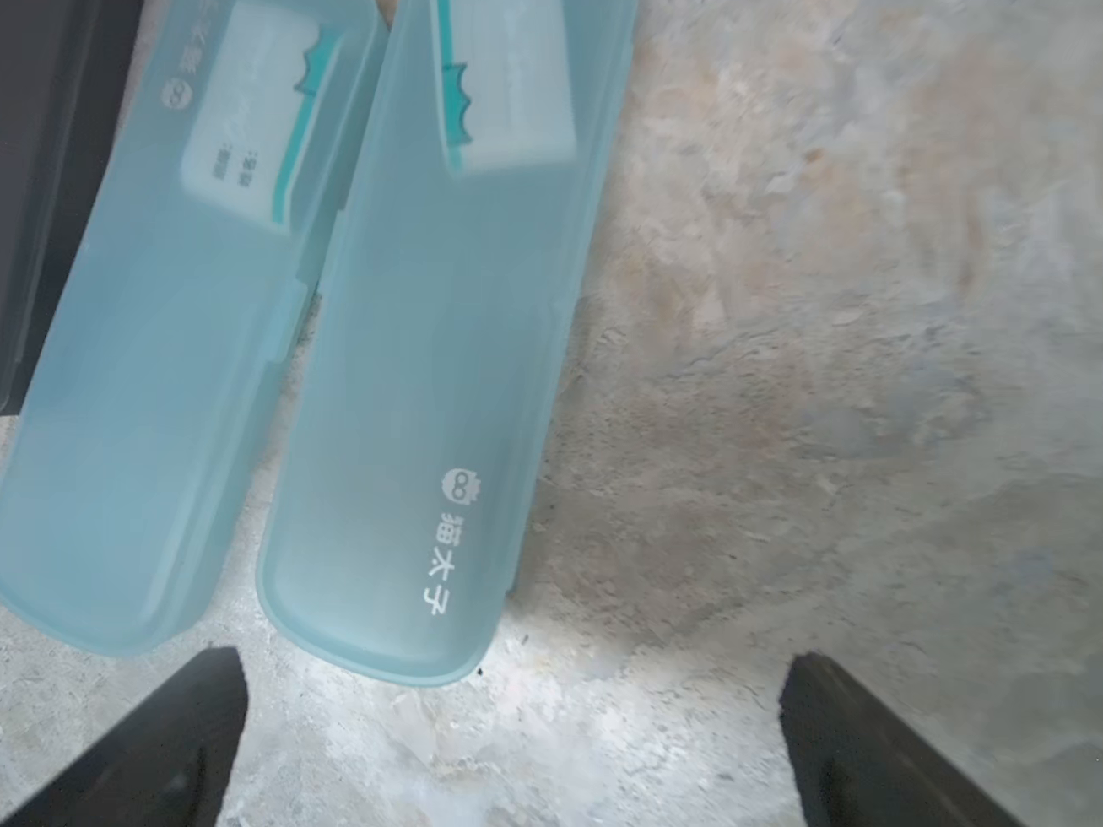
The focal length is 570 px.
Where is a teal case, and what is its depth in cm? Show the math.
Pixel: (155, 388)
Edge pixels: (74, 259), (296, 334)
Apparent span = sqrt((296 - 74)**2 + (334 - 259)**2) = 234 px
Real span ~ 8.3 cm
Depth = focal length * real span / apparent span = 570 * 8.3 / 234 = 20.2 cm
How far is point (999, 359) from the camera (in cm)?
16.7
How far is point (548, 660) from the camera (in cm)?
17.5
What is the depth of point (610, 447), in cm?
18.0
